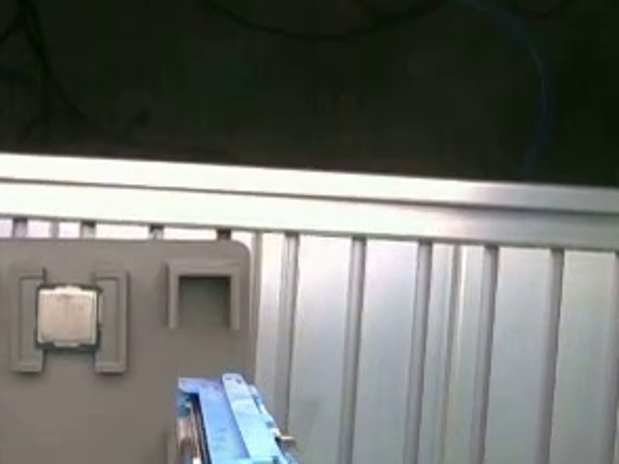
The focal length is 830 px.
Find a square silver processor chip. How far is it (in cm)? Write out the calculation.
Position in the image: (70, 309)
Edges: (67, 286), (67, 347)
Size in the image = 347 - 286 = 61 px
Physical size ~ 3.4 cm
Distance from the camera = focal length * physical size / size in the image = 830 * 3.4 / 61 = 46.3 cm
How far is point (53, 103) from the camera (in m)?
1.292
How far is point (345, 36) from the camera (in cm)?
130.1
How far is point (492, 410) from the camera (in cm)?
49.4
